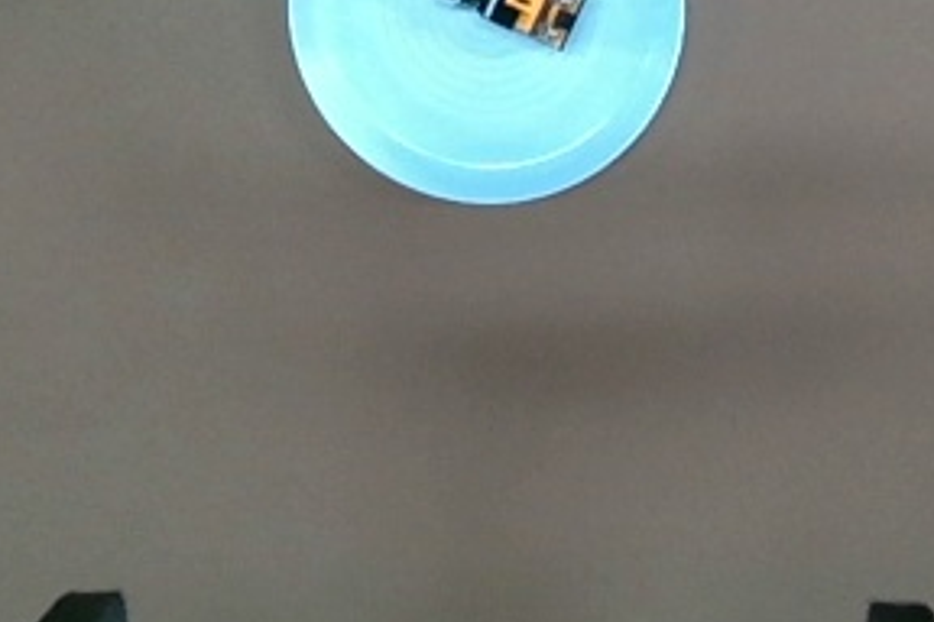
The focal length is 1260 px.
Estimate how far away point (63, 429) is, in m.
0.648
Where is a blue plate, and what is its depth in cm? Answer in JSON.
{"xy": [449, 105], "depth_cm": 61.5}
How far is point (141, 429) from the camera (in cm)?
64.9
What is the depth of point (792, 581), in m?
0.676
